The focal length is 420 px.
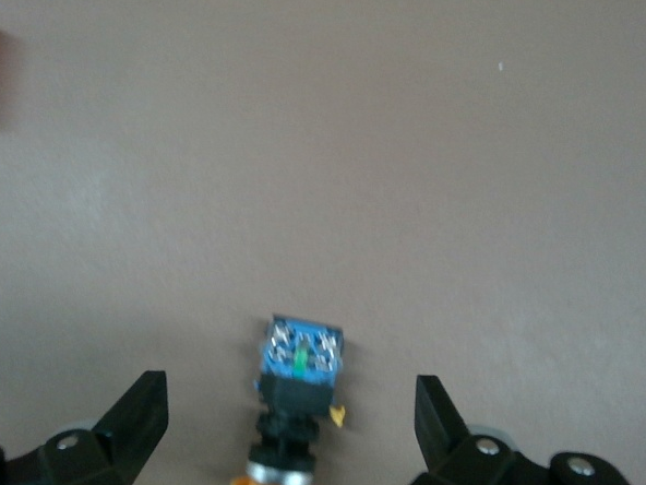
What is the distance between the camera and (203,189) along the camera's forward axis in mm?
229

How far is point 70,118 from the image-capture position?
0.238 meters

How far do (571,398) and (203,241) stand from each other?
0.656 feet

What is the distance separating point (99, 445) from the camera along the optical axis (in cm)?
10.4

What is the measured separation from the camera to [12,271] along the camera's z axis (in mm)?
216

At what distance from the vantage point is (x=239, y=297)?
0.215 metres

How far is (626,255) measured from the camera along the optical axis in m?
0.225

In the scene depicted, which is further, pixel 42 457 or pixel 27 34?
pixel 27 34

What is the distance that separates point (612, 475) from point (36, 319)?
9.45 inches

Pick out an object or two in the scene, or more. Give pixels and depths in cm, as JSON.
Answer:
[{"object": "button", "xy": [297, 394], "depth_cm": 17.5}]

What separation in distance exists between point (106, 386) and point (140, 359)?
2.0 cm

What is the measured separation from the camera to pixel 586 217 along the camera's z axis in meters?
0.229

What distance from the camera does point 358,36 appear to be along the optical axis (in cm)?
25.2

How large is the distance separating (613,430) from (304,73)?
0.245m

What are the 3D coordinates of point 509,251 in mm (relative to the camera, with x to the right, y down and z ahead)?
(98, 5, 224)

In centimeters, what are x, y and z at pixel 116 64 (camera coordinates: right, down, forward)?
(-12.2, -10.5, 24.6)

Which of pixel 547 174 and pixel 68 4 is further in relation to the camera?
pixel 68 4

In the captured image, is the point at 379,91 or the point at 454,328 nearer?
the point at 454,328
